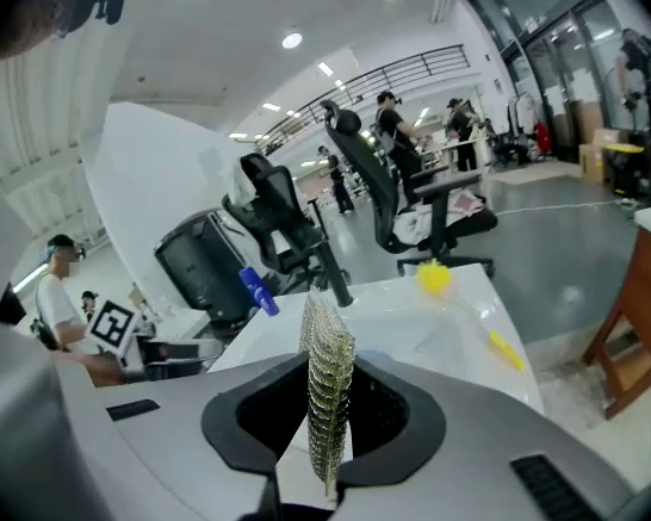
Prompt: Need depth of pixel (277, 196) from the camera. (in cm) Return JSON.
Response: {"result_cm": 112.2}

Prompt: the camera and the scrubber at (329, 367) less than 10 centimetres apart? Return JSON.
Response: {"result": true}

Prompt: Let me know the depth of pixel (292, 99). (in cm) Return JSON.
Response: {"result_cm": 457.9}

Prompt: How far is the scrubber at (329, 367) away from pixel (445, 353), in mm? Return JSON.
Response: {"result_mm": 289}

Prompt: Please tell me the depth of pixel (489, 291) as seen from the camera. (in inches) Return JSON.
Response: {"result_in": 11.2}

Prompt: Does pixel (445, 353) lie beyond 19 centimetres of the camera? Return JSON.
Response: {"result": true}

